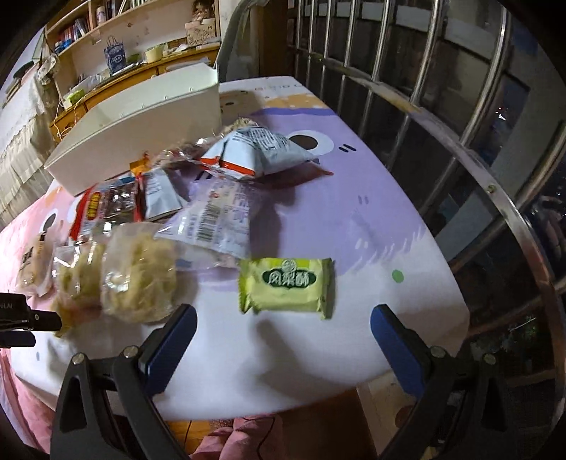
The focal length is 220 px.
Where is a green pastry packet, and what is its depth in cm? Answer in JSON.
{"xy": [286, 285], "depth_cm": 15.4}
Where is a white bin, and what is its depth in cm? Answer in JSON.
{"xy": [141, 124], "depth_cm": 20.1}
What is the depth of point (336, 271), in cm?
18.1
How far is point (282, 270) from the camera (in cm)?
15.9
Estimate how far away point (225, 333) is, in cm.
15.3
